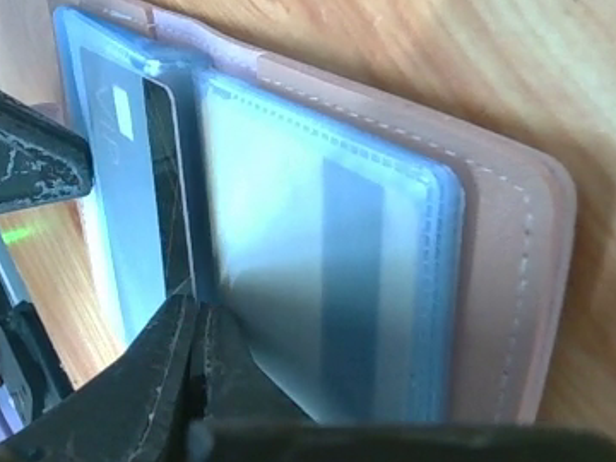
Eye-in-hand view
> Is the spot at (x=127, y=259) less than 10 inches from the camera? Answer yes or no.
Yes.
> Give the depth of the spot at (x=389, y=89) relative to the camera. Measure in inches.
4.2
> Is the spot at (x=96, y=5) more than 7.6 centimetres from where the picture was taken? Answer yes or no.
Yes.
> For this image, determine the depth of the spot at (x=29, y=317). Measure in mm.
374
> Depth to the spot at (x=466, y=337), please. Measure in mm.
100
